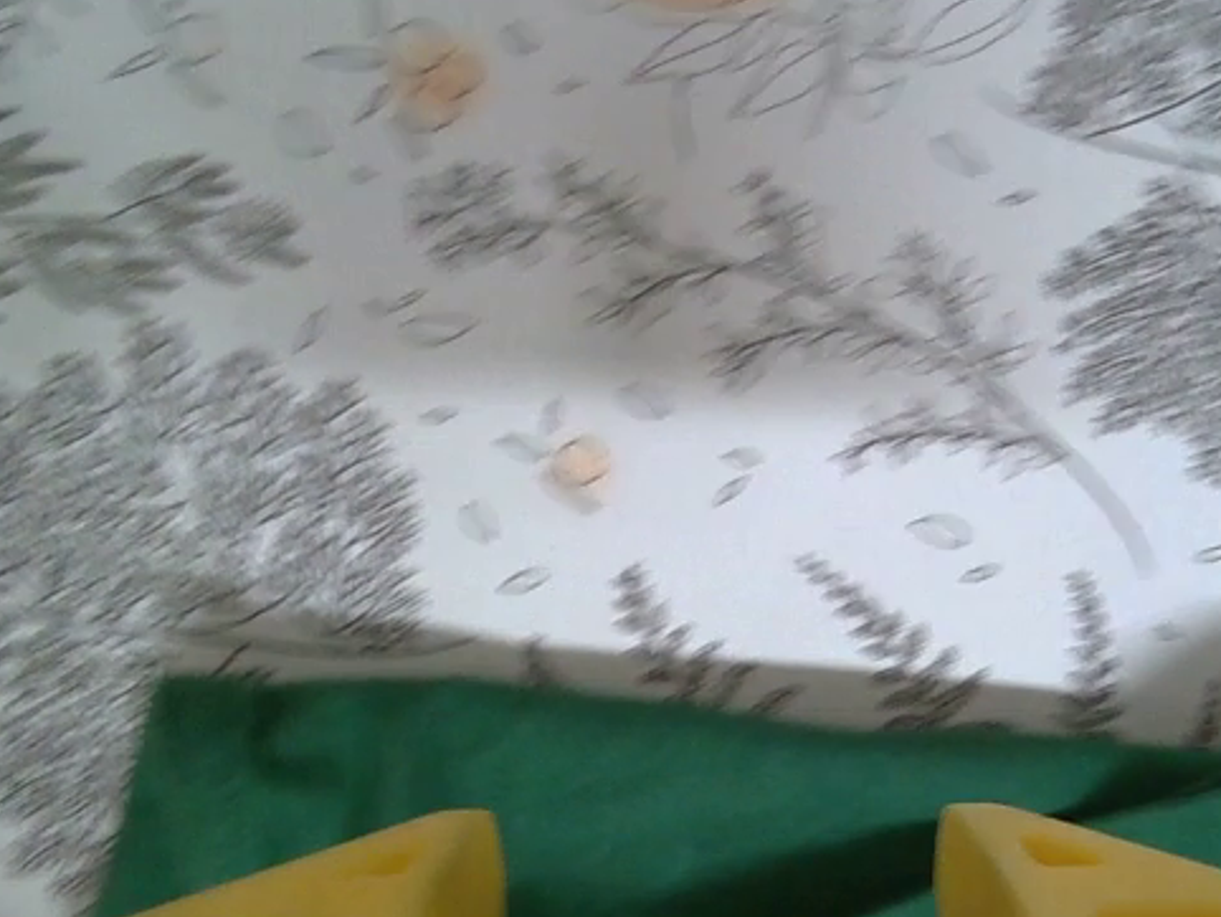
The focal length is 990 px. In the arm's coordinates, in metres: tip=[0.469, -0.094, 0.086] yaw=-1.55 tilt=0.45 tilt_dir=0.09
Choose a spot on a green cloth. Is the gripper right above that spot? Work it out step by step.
Green cloth: pixel (718, 844)
Where the gripper would land: (728, 701)
Gap right in the picture ≈ -0.001 m
Gap up in the picture ≈ -0.022 m
Picture right, in the arm's axes = (cos(yaw), sin(yaw)) = (cos(-1.55), sin(-1.55)) = (0.021, -1.000)
Picture up, in the arm's axes = (-sin(yaw), cos(yaw)) = (1.000, 0.021)
Move = gap right × picture right + gap up × picture up = -0.001 × (0.021, -1.000) + (-0.022) × (1.000, 0.021) = (-0.022, 0.001) m
Goal = tip + move = (0.469, -0.094) + (-0.022, 0.001) = (0.447, -0.093) m
Length of the move = √((-0.022)² + 0.001²) = 0.022 m
Lined up (within 0.02 m)? 0.022 ≥ 0.02, so no
